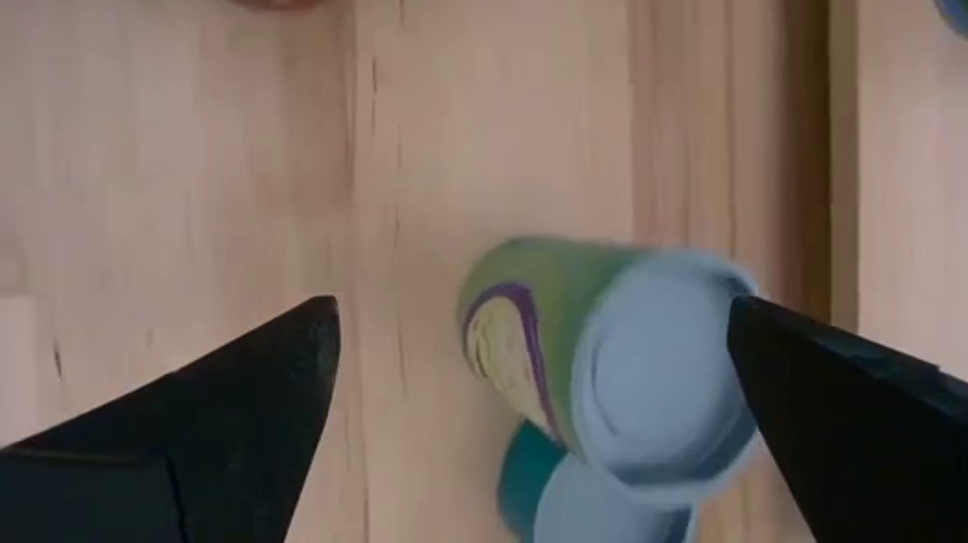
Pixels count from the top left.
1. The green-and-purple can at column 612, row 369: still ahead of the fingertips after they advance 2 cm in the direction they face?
yes
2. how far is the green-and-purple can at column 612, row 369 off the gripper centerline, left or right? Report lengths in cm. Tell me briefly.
2.2 cm to the right, roughly.
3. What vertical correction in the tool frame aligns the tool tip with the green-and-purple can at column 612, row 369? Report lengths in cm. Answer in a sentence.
Move 3.7 cm down.
